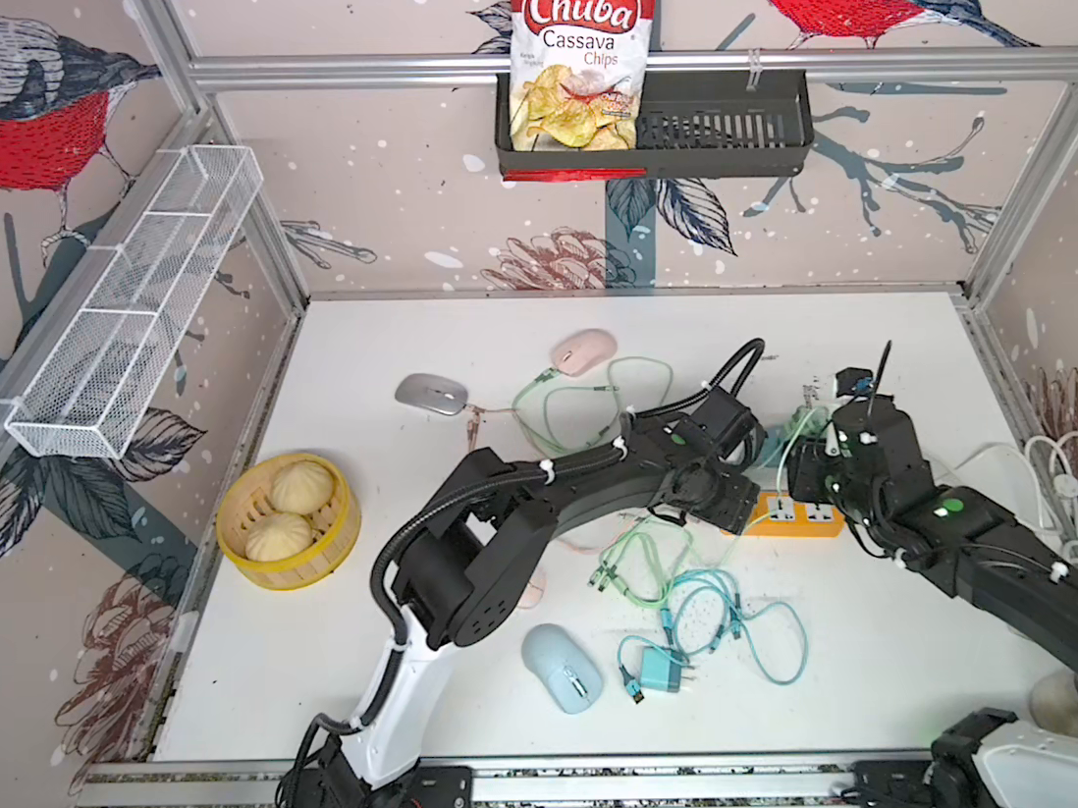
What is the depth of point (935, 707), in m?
0.81
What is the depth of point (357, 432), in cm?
106.1
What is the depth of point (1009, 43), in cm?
95.0
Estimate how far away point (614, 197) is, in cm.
115.0
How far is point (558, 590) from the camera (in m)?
0.90
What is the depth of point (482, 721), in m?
0.81
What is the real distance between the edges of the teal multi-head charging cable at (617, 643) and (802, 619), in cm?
22.8
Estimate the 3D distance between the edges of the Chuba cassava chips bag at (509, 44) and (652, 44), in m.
0.17
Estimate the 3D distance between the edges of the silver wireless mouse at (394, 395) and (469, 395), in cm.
11.8
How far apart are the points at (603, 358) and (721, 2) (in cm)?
53.1
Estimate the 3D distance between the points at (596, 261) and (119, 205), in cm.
68.4
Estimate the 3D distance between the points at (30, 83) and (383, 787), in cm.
77.2
